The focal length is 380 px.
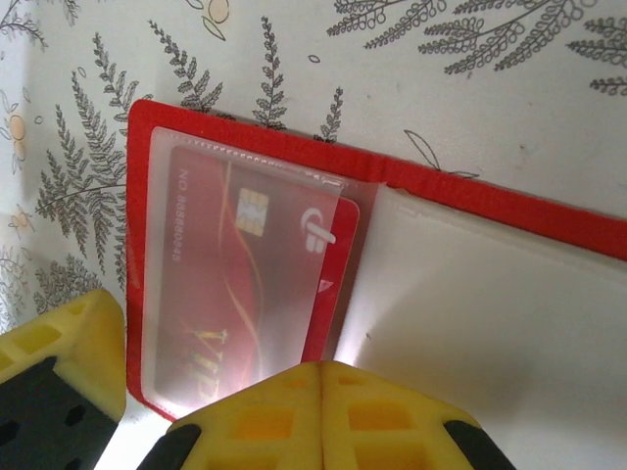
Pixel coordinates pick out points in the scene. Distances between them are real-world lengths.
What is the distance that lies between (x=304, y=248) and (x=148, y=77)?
0.252ft

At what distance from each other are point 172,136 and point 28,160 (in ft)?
0.34

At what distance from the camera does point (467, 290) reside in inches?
3.22

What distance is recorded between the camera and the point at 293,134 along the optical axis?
3.87 inches

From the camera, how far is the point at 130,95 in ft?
0.41

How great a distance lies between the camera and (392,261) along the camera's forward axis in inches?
3.46

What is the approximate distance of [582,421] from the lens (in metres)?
0.08

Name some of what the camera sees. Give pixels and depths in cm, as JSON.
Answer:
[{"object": "credit card", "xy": [244, 284], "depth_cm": 11.1}]

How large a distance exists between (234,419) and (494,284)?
0.06 metres

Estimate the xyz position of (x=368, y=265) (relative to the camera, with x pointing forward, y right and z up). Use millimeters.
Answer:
(91, 12, -7)

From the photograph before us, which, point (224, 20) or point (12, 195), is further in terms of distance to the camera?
point (12, 195)

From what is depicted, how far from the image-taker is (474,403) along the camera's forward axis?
87 millimetres

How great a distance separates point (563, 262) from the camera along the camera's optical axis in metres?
0.07

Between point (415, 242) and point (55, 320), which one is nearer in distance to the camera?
point (415, 242)

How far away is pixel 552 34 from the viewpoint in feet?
0.22

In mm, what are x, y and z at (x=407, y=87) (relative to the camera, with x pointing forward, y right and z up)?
(82, 20, 32)
